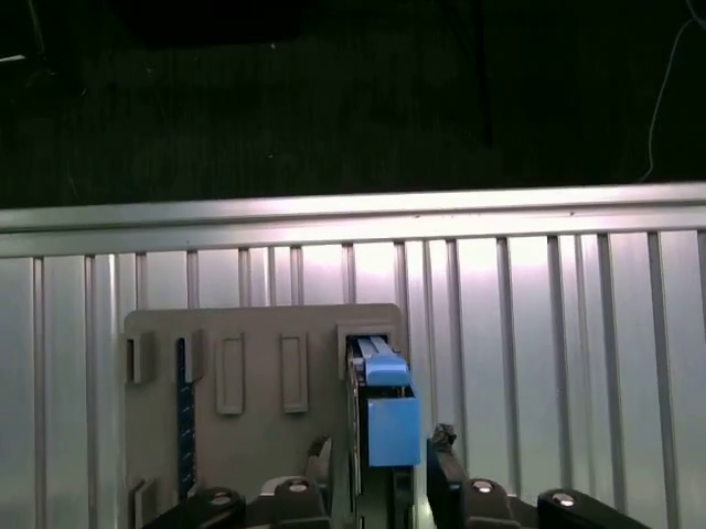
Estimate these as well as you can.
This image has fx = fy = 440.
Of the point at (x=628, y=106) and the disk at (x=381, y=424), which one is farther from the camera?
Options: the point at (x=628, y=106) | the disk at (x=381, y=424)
the point at (x=628, y=106)
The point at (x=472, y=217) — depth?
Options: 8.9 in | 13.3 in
13.3 in
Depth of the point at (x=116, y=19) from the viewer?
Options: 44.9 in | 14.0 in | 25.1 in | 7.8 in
44.9 in
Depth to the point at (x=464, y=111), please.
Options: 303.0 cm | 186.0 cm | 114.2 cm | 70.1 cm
114.2 cm
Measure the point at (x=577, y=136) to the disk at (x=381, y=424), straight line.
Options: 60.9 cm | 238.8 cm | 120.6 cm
120.6 cm
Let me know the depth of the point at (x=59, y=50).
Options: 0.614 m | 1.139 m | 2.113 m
1.139 m
